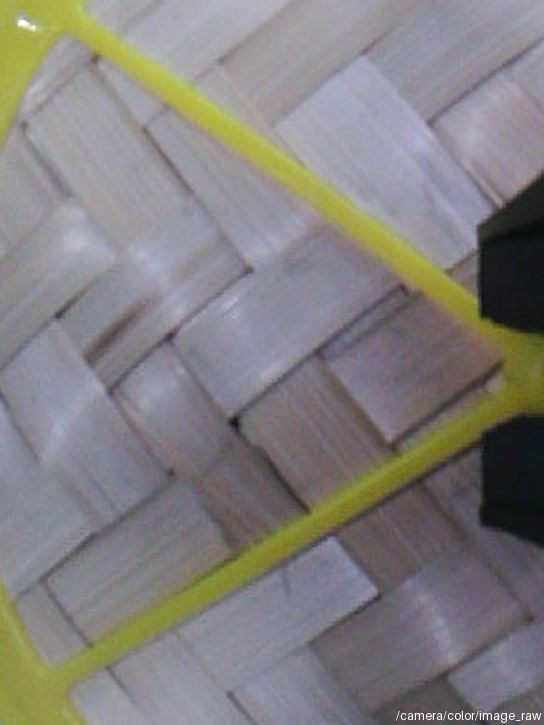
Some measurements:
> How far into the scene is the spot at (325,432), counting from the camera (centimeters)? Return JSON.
{"estimate_cm": 14}
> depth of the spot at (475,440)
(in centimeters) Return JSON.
{"estimate_cm": 13}
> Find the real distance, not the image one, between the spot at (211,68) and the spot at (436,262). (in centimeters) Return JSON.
{"estimate_cm": 5}
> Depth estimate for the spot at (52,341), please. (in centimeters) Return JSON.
{"estimate_cm": 15}
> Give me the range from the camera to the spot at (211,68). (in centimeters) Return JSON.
{"estimate_cm": 14}
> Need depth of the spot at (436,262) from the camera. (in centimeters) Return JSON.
{"estimate_cm": 13}
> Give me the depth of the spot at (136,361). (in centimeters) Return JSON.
{"estimate_cm": 14}
